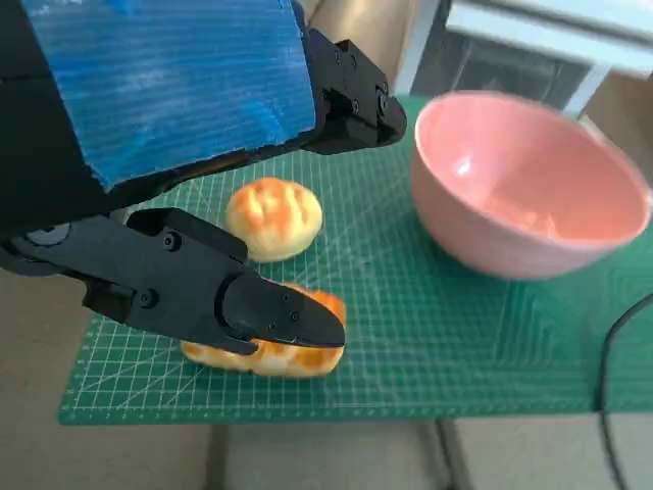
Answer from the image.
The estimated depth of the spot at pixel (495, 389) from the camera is 29.1 cm.
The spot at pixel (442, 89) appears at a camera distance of 131.1 cm.
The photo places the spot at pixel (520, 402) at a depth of 28.7 cm.
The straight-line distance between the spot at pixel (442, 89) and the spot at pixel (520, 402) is 122.8 cm.
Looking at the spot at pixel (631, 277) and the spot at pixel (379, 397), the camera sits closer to the spot at pixel (379, 397).
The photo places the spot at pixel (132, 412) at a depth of 23.9 cm.
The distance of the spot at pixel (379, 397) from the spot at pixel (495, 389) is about 9.0 cm.
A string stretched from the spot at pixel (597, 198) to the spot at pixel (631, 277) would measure 10.6 cm.
